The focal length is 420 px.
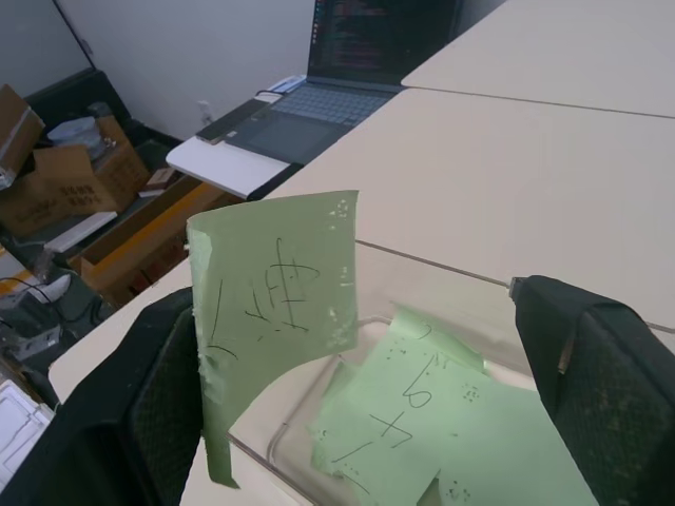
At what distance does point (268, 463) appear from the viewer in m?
0.197

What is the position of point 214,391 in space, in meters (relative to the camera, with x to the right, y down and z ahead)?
(-0.022, 0.025, 0.075)

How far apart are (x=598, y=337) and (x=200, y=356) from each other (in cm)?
6.7

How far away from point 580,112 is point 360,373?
29.0cm

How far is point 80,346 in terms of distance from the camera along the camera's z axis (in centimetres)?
30.1

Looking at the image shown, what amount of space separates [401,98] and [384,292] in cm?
27.9

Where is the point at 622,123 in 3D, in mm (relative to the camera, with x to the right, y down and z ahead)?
(219, -101, 317)

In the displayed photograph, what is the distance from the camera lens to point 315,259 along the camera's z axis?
98 millimetres

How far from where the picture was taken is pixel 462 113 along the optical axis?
0.392 m

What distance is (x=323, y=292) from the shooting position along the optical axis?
0.098 meters

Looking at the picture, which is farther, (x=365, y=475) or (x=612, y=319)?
(x=365, y=475)

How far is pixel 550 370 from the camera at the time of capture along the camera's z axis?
8.2 centimetres

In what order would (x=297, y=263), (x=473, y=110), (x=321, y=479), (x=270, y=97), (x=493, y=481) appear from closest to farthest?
(x=297, y=263)
(x=493, y=481)
(x=321, y=479)
(x=473, y=110)
(x=270, y=97)

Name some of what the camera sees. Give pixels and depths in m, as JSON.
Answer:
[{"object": "green note", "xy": [278, 306], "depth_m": 0.088}]

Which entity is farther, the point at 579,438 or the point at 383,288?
the point at 383,288

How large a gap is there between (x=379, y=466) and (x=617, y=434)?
0.450ft

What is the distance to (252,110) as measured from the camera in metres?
1.024

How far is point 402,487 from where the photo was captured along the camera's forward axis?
0.172 m
